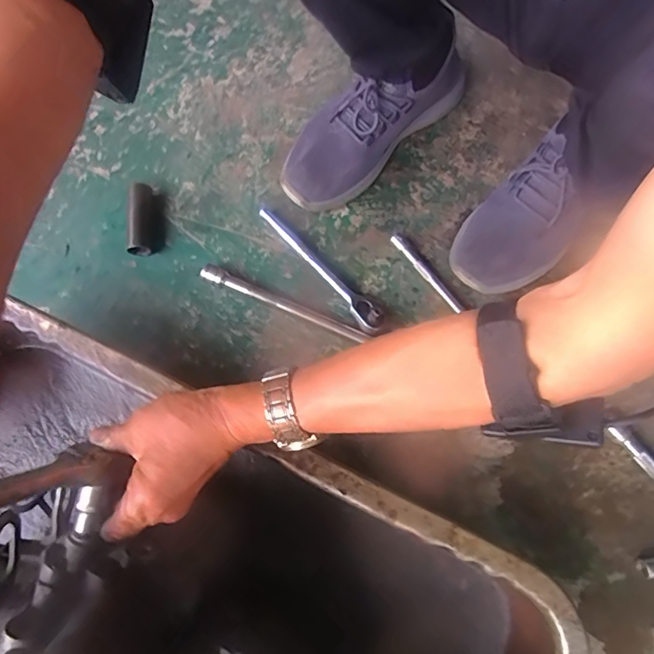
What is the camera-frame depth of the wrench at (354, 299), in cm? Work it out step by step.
Edge pixels: (265, 207), (377, 334)
Actual span parallel to the image plane: about 19.3 cm
Span in pixels = sqrt((377 - 265)^2 + (334 - 207)^2) = 169 px
Focal length: about 480 px
Depth = focal length * actual span / span in pixels = 480 * 19.3 / 169 = 54.8 cm
